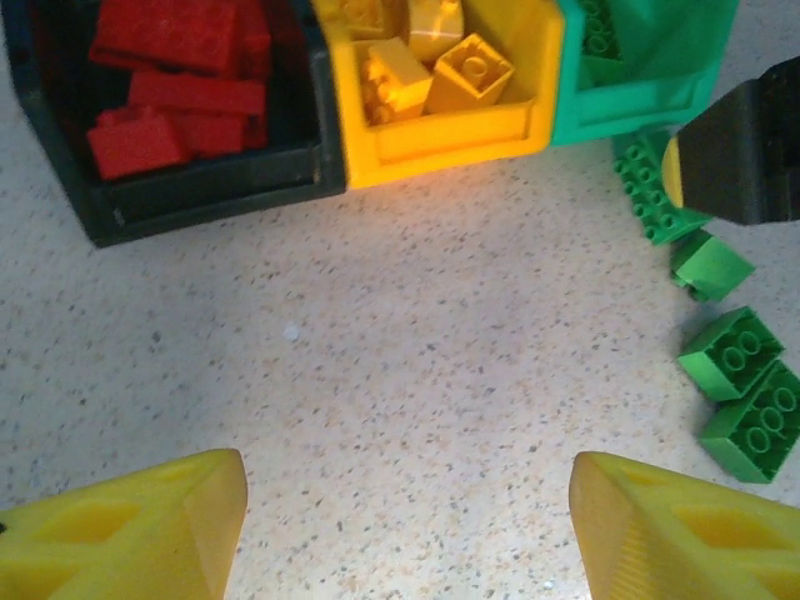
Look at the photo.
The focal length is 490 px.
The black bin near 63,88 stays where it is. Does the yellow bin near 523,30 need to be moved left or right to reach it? left
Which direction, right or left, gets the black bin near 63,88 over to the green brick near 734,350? right
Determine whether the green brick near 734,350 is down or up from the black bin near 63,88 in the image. down
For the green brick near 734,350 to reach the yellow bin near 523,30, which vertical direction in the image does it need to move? up
